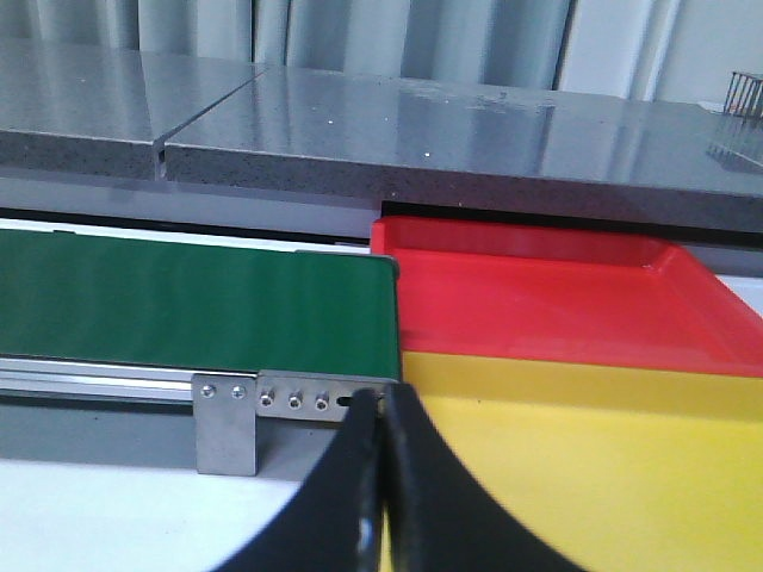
1. What's the left-right separation from the fingertips to the yellow tray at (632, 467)?
For the fingers to line up with the yellow tray, the hand should shift 151 millimetres right.
2. vertical distance from gripper axis to the yellow tray (end-effector frame)?
The end-effector-frame vertical offset from the gripper line to the yellow tray comes out to 168 millimetres down.
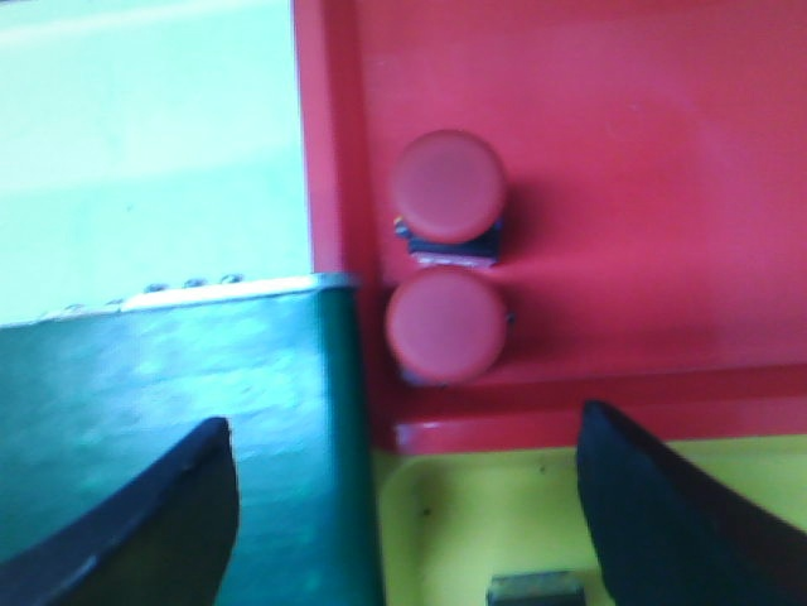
3. What's the left-right separation from the fingertips to the red tray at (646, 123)?
For the fingers to line up with the red tray, the hand should shift 102 millimetres right.
4. vertical distance from gripper axis to the red tray (end-effector frame)?
The end-effector-frame vertical offset from the gripper line to the red tray comes out to 43 millimetres up.
